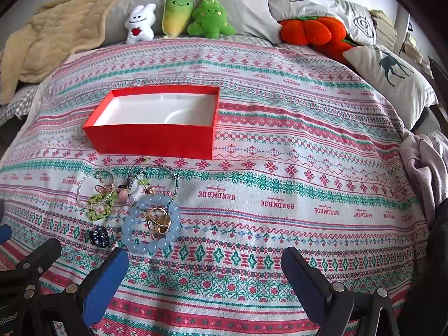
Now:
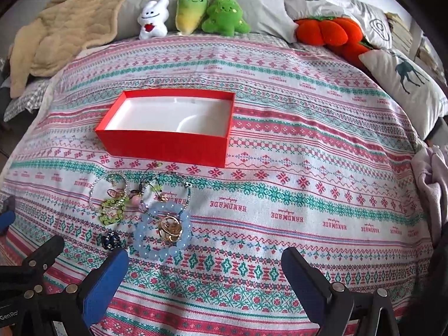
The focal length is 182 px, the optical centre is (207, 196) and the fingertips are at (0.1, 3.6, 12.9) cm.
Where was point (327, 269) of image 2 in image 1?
[323, 256]
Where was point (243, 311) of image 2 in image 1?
[239, 302]
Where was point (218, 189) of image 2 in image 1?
[205, 179]
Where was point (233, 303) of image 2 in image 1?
[228, 294]
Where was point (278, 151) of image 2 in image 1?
[264, 142]
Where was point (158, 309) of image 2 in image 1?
[149, 305]
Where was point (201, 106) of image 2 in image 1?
[187, 101]
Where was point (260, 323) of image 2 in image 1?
[258, 314]
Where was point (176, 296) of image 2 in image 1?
[167, 290]
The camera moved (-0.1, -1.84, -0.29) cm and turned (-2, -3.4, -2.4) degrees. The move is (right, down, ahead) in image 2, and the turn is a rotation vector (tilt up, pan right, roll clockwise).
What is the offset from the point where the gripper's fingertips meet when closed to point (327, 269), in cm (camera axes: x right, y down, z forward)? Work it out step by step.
Same point in image 1: (323, 256)
Lens distortion: too large to triangulate
Estimated depth ≈ 17.2 cm
Right of the camera ≈ 14.6 cm
Down from the camera ≈ 8.8 cm
From the fingertips = (right, down, depth) - fingertips = (14.6, 8.8, 17.2) - (0.1, 3.6, 12.9) = (14.5, 5.2, 4.3) cm
Would closing now pinch that exact spot? no
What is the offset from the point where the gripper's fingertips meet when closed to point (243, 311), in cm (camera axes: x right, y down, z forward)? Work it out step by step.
Same point in image 1: (239, 302)
Lens distortion: too large to triangulate
Estimated depth ≈ 14.9 cm
Right of the camera ≈ 3.5 cm
Down from the camera ≈ 11.1 cm
From the fingertips = (right, down, depth) - fingertips = (3.5, 11.1, 14.9) - (0.1, 3.6, 12.9) = (3.4, 7.5, 2.0) cm
Would closing now pinch that exact spot? no
